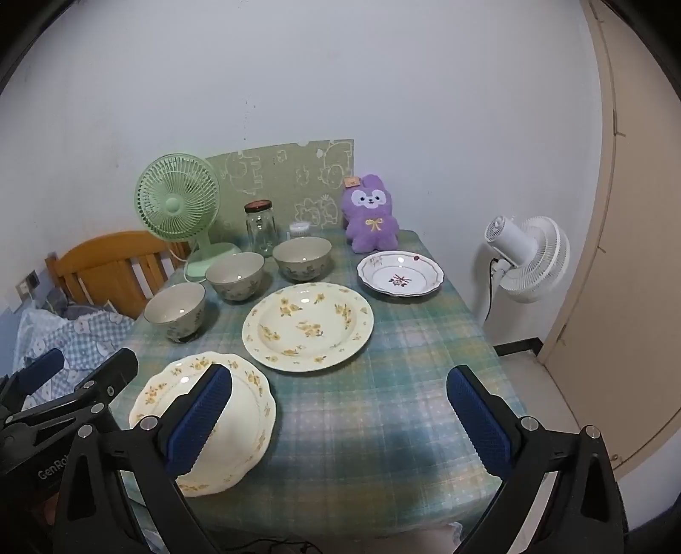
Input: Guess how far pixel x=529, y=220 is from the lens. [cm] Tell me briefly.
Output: 66.1 cm, roughly.
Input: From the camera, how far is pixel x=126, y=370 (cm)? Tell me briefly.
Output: Depth: 10.9 cm.
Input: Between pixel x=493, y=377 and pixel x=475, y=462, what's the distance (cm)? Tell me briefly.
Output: Roughly 13.7 cm.
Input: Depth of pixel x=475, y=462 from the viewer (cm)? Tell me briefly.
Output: Maybe 22.2 cm.
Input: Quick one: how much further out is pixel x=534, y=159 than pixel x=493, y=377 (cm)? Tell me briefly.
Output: Approximately 31.6 cm.
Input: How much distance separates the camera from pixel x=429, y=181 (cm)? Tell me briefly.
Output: Approximately 69.9 cm.
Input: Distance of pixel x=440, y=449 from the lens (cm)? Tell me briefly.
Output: Approximately 24.5 cm.
